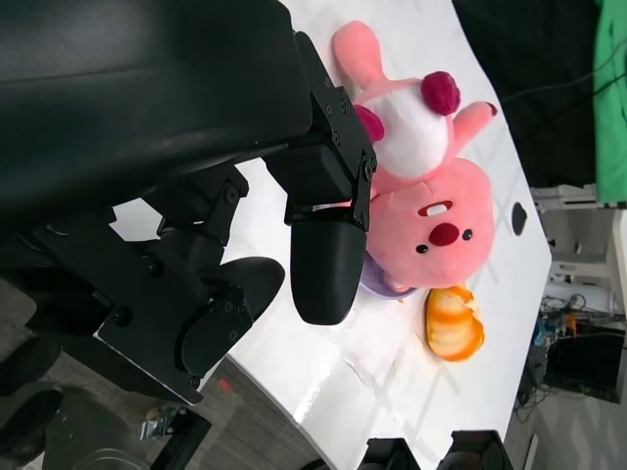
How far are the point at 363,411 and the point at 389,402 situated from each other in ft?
0.137

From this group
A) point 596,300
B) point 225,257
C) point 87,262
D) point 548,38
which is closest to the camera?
point 87,262

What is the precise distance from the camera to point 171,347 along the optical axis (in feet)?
0.286

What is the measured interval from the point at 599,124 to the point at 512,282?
16.57 inches

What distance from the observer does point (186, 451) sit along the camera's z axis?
888 mm

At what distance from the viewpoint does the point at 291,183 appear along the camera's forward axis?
5.09 inches

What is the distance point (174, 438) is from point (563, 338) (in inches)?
88.95

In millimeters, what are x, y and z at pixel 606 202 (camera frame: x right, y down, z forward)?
(670, -77, 894)

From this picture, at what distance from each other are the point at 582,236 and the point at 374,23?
3.011 m

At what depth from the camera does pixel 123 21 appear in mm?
56

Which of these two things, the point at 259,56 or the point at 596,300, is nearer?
the point at 259,56

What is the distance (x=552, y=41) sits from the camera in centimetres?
73.1

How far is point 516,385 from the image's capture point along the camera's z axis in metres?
0.673

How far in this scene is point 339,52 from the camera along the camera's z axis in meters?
0.339

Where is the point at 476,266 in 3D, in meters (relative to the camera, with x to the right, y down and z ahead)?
(0.137, 0.028, 0.336)

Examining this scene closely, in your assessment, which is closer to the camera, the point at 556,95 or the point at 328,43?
the point at 328,43

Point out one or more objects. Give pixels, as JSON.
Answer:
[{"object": "green sheet", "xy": [613, 99]}]

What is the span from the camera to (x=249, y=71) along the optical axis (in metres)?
0.075
